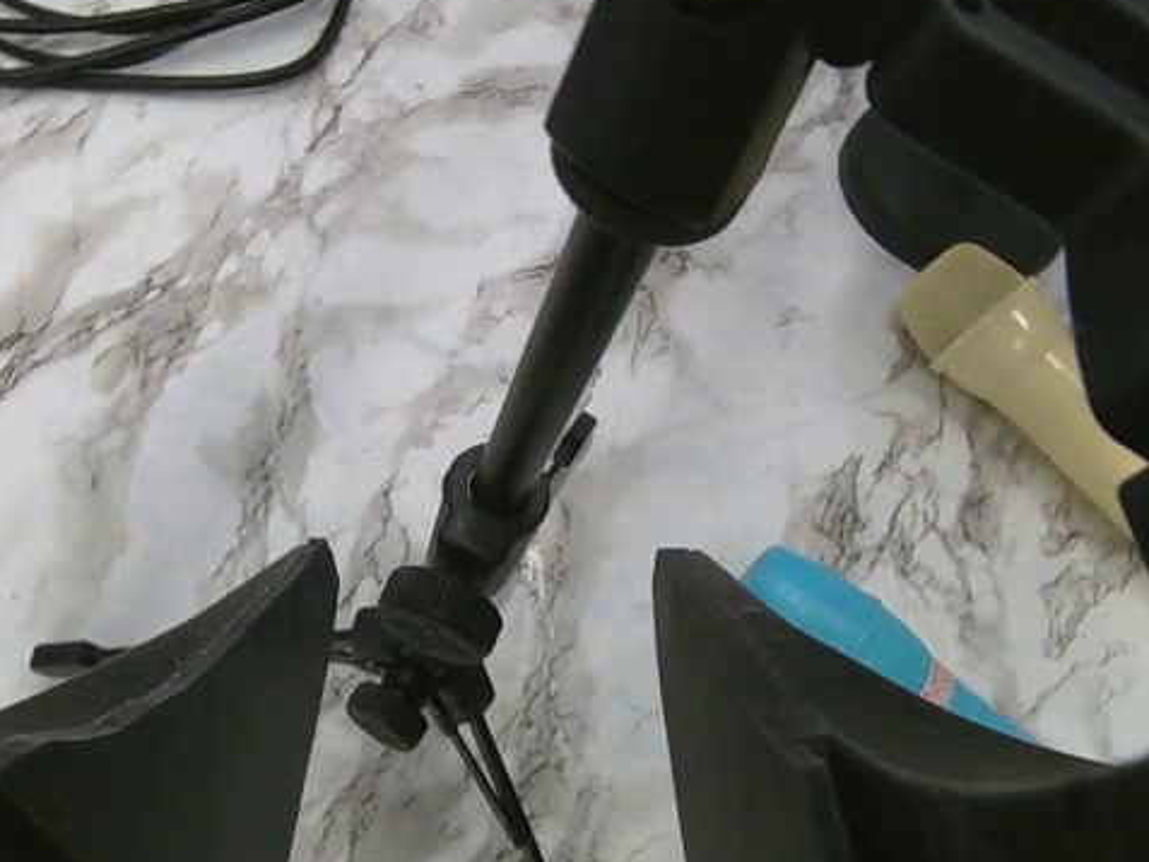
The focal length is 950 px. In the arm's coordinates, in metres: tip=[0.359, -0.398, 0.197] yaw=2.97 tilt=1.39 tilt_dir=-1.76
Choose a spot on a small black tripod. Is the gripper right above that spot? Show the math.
Small black tripod: at (560, 350)
Spot straight below the gripper: (458, 782)
Error right in the image ≈ 0.005 m
Error up in the image ≈ 0.020 m
Image right, in the arm's axes = (cos(yaw), sin(yaw)) = (cos(2.97), sin(2.97)) = (-0.985, 0.171)
Image up, in the arm's axes = (-sin(yaw), cos(yaw)) = (-0.171, -0.985)
Move = error right * image right + error up * image up = 0.005 * (-0.985, 0.171) + 0.020 * (-0.171, -0.985) = (-0.008, -0.019) m
New position = tip + move = (0.359, -0.398) + (-0.008, -0.019) = (0.351, -0.417) m
Distance to move = sqrt((-0.008)^2 + (-0.019)^2) = 0.021 m
Lined up (within 0.02 m)? 0.021 >= 0.02, so no
